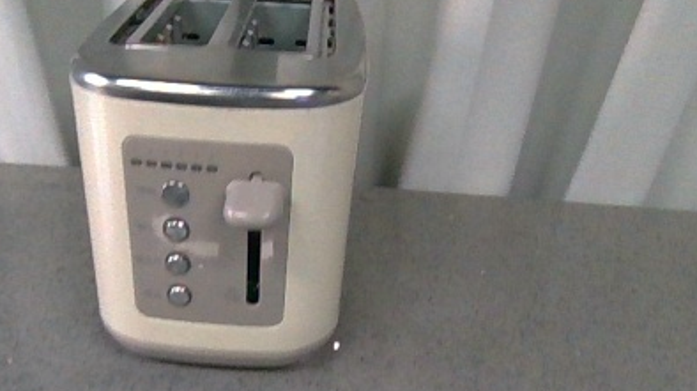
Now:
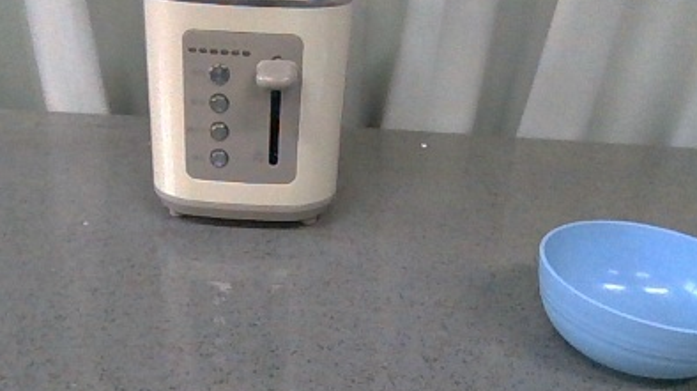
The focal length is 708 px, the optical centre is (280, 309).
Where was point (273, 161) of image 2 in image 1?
[252, 300]
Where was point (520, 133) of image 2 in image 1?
[570, 196]
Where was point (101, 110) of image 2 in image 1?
[59, 161]
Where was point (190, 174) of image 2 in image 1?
[141, 311]
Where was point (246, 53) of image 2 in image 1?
[212, 169]
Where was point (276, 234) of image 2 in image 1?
[259, 382]
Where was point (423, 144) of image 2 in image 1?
[451, 215]
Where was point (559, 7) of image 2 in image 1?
[629, 48]
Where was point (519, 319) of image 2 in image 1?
out of view
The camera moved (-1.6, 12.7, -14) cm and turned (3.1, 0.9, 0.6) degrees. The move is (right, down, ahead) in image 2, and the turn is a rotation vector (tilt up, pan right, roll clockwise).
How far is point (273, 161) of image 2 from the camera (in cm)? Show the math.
In image 1: (252, 300)
Lens distortion: small
Without the rotation = (252, 300) rotated by (-3.1, -0.9, -0.6) degrees = (241, 339)
Disparity in y = 339 - 161 = 178 px
Pixels from centre = 339 - 309 = 30 px
Depth = (focal length · move down - pixels from centre · move ahead) / disparity = (708 · 12.7 - 30 · (-14)) / 178 = (8991.6 - (-420)) / 178 = 9411.6 / 178 = 52.9 cm
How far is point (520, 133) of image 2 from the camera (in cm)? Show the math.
In image 1: (570, 196)
Lens distortion: small
Without the rotation = (570, 196) rotated by (-3.1, -0.9, -0.6) degrees = (554, 233)
Disparity in y = 233 - 133 = 100 px
Pixels from centre = 233 - 309 = -76 px
Depth = (focal length · move down - pixels from centre · move ahead) / disparity = (708 · 12.7 - (-76) · (-14)) / 100 = (8991.6 - 1064) / 100 = 7927.6 / 100 = 79.3 cm
